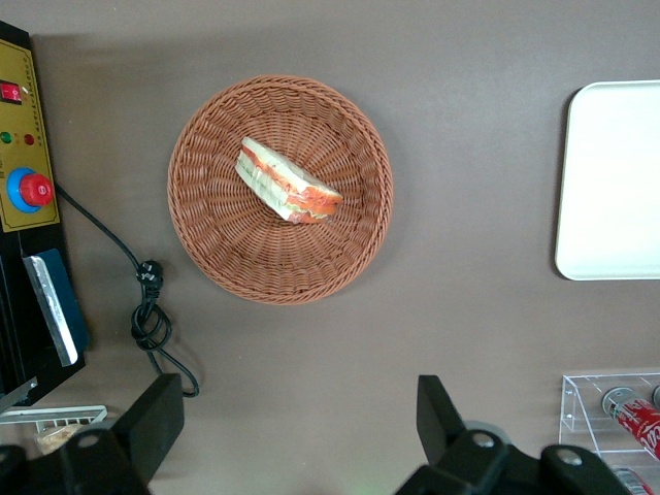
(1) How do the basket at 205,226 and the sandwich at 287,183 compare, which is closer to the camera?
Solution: The sandwich.
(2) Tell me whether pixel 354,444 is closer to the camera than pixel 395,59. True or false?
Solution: False.
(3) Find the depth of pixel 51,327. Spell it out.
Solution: Fifty-two centimetres.
